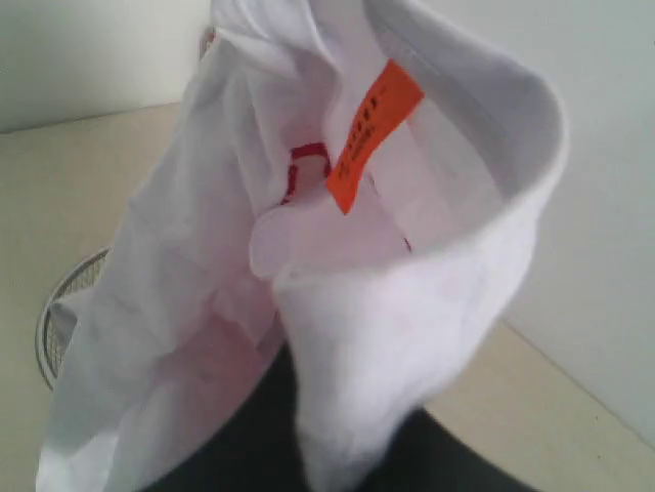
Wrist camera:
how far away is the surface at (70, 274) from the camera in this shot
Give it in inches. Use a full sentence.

The depth of the surface at (70, 274) is 18.6 in.

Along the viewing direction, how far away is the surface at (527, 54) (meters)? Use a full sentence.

Relative to the camera, the surface at (527, 54) sits at a depth of 0.424 m.

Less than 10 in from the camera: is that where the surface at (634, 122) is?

No.

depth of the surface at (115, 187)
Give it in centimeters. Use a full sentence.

The surface at (115, 187) appears at a camera distance of 58.7 cm.

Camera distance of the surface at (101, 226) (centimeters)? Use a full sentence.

The z-distance from the camera to the surface at (101, 226) is 53.3 cm.

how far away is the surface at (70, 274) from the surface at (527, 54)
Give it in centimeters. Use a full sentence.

The surface at (527, 54) and the surface at (70, 274) sit about 45.0 cm from each other.

